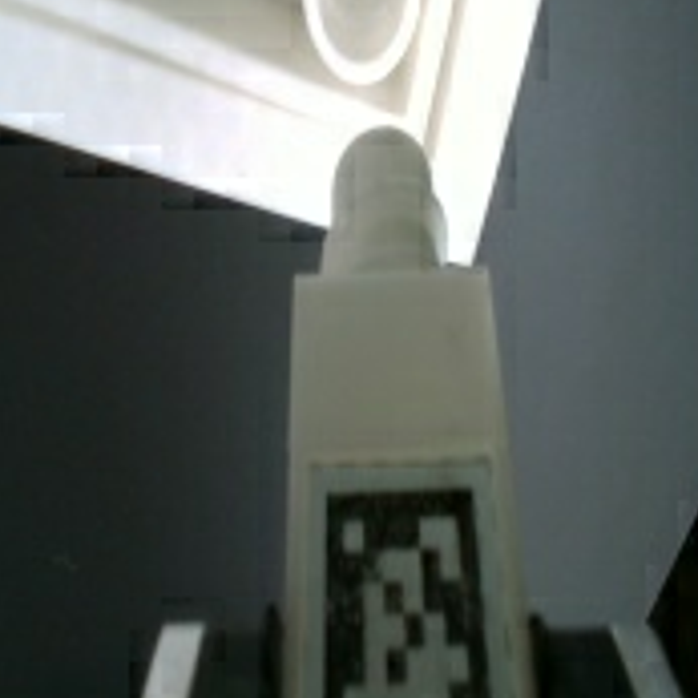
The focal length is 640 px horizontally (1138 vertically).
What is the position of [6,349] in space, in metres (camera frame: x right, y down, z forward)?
(-0.135, 0.000, 0.254)

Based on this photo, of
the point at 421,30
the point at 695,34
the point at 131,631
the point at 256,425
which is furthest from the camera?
the point at 131,631

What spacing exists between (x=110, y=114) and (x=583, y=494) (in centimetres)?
22.0

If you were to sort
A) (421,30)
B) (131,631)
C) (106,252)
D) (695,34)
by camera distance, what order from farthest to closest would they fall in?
(131,631) → (106,252) → (695,34) → (421,30)

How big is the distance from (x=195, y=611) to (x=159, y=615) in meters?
0.02

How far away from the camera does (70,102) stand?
0.19 meters

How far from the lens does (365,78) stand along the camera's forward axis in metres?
0.18

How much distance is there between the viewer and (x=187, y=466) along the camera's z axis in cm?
28.0

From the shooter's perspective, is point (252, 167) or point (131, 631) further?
point (131, 631)

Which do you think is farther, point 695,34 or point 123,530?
point 123,530

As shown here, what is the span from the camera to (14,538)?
11.54 inches

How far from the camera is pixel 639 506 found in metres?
0.30

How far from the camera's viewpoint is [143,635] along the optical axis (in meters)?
0.32

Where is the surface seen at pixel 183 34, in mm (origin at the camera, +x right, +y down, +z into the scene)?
(-47, -50, 180)

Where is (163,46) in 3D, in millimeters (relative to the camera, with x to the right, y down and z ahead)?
(-53, -48, 182)

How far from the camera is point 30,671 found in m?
0.33

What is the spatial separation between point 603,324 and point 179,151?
17.0cm

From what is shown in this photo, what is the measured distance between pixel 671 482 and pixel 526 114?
0.448ft

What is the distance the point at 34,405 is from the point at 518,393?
0.20 m

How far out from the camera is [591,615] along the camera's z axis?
0.33 metres

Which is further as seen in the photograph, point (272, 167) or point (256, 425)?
point (256, 425)

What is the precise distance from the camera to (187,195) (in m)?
0.23

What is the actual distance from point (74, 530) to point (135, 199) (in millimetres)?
108
